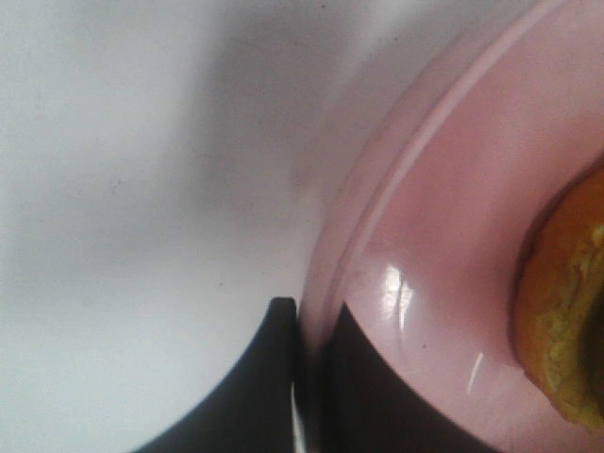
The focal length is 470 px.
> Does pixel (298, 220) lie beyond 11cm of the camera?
yes
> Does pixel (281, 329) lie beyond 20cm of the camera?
no
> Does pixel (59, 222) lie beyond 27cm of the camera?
no
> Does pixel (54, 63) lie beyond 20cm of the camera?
no
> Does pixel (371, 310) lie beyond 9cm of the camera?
yes
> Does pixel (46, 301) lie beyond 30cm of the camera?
no
